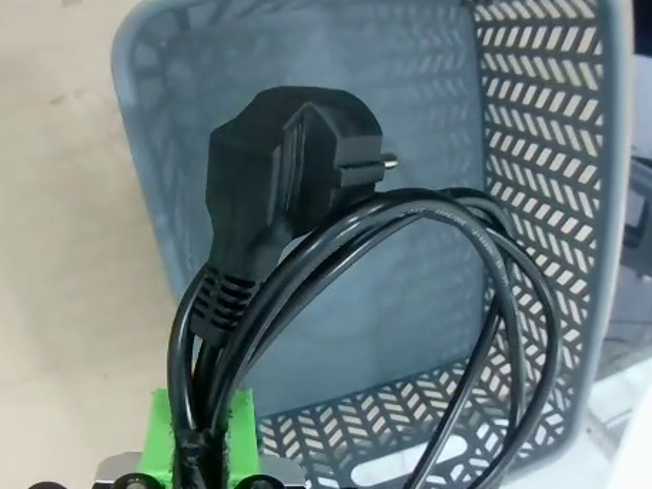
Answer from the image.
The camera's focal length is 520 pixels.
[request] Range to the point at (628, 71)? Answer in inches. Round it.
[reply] 8 in
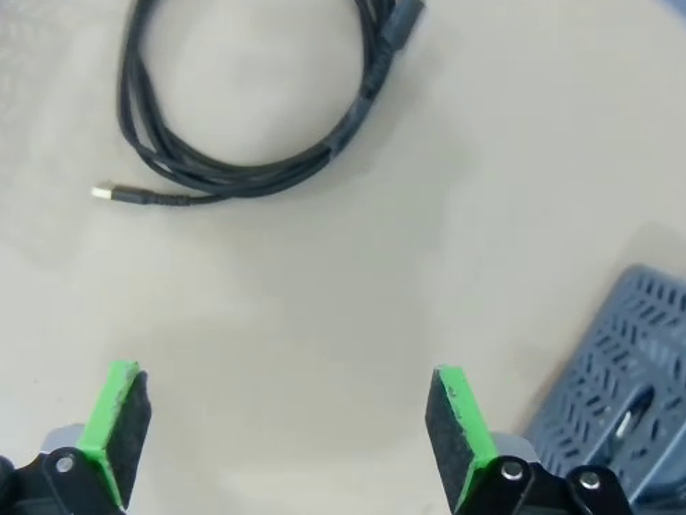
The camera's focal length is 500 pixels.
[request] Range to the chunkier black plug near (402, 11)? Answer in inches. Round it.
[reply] 9 in
